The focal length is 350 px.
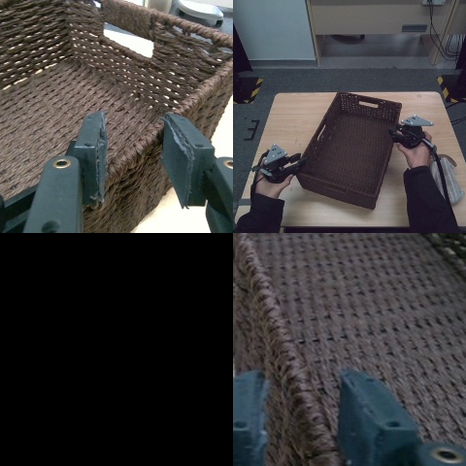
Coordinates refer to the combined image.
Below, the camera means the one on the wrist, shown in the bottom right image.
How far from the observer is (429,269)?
1.207ft

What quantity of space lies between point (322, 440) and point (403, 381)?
180 millimetres

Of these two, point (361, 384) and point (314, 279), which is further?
point (314, 279)

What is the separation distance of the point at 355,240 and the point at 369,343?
0.478 ft

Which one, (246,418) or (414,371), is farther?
(414,371)

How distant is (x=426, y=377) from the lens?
0.270 meters

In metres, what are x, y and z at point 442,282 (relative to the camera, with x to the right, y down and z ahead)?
(0.082, -0.061, 0.359)

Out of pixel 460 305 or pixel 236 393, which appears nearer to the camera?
pixel 236 393

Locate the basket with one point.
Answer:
(258, 330)

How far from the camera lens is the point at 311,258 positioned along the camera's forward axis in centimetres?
34.3

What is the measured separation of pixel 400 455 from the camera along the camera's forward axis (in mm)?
79

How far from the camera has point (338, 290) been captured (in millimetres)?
318

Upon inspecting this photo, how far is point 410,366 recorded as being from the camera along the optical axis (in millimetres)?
274

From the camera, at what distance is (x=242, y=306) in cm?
18.8

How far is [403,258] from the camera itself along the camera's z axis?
37.3 cm

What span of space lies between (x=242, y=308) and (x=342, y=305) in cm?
12.8

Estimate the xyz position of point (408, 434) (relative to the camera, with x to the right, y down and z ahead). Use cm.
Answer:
(1.2, 1.8, 7.9)

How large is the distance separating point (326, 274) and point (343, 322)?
0.064 metres
